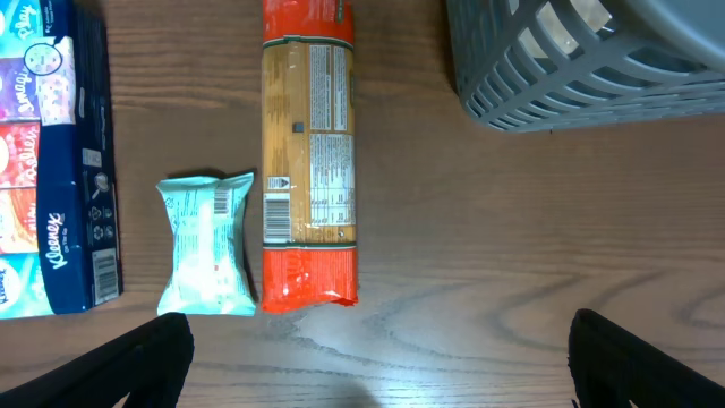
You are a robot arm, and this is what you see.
Determine where the blue Kleenex tissue pack lies with respect to the gripper's fingertips, reporting x, y, z in cm with camera axes x forward, y right, z up. Answer: (19.8, -24.8, 7.1)
